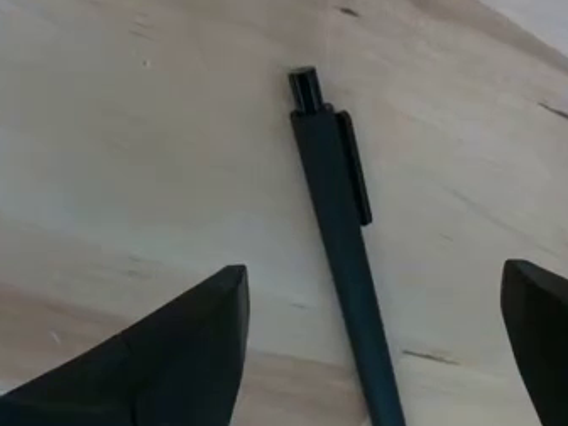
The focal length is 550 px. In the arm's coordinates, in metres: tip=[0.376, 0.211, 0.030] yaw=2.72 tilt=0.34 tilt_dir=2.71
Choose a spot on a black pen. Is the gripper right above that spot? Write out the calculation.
Black pen: pixel (323, 129)
Going straight down, the gripper lands at: (328, 233)
Gap right in the image ~ -0.002 m
Gap up in the image ~ 0.026 m
Image right, in the arm's axes = (cos(yaw), sin(yaw)) = (cos(2.72), sin(2.72)) = (-0.912, 0.409)
Image up, in the arm's axes = (-sin(yaw), cos(yaw)) = (-0.409, -0.912)
Move = gap right * image right + gap up * image up = -0.002 * (-0.912, 0.409) + 0.026 * (-0.409, -0.912) = (-0.009, -0.025) m
Goal = tip + move = (0.376, 0.211) + (-0.009, -0.025) = (0.367, 0.186) m
Distance to move = sqrt((-0.009)**2 + (-0.025)**2) = 0.027 m
Lined up (within 0.02 m)? 0.027 >= 0.02, so no
